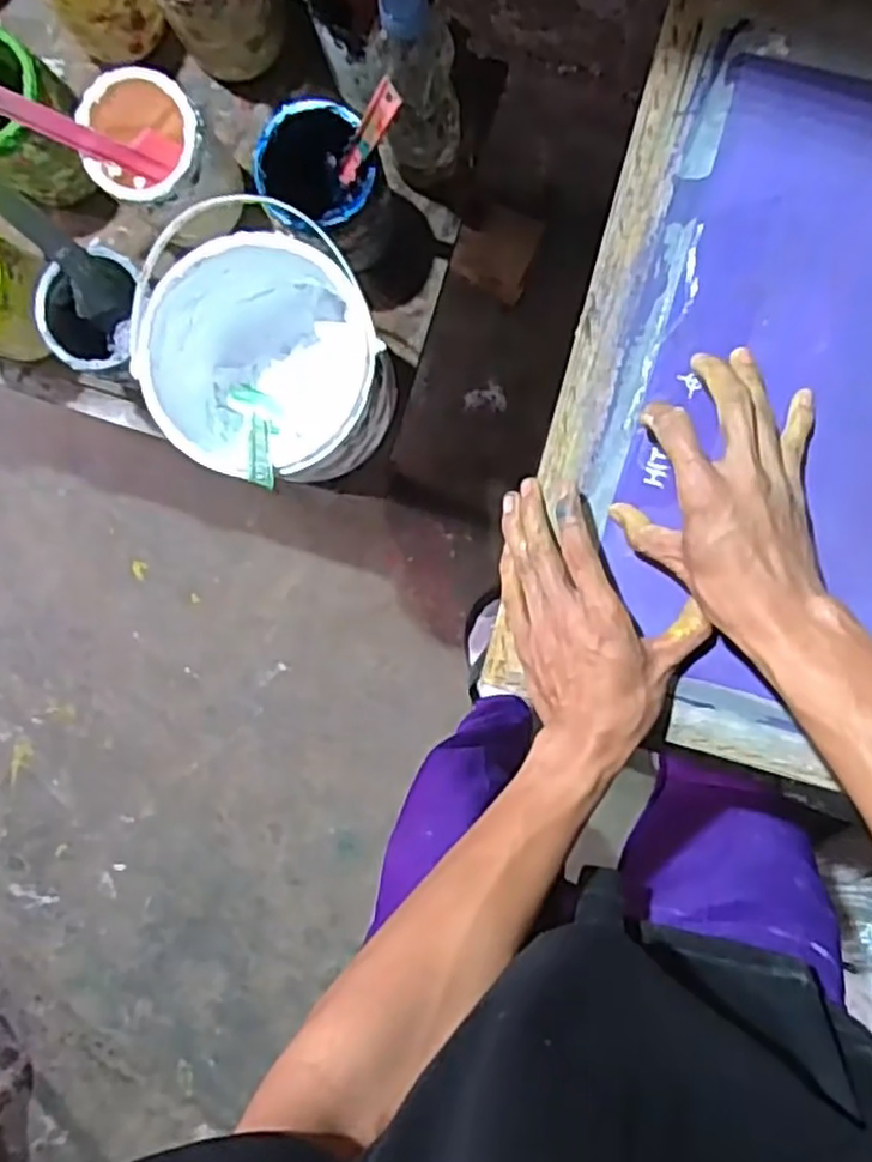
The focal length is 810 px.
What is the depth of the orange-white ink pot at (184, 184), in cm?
73.0
